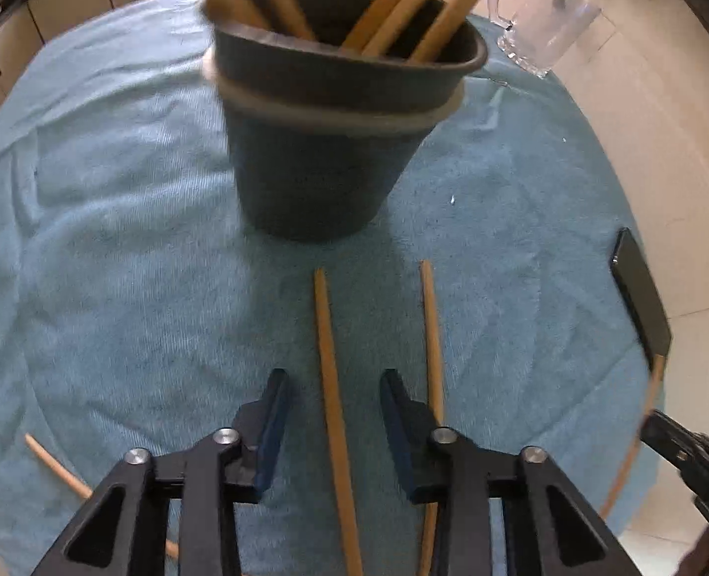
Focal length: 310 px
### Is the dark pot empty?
No, it has sticks in it.

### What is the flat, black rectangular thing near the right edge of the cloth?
It looks like a smartphone.

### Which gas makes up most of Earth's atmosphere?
Nitrogen.

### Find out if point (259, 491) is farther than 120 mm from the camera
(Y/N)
N.

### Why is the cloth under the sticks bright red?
It isn't red; it's blue.

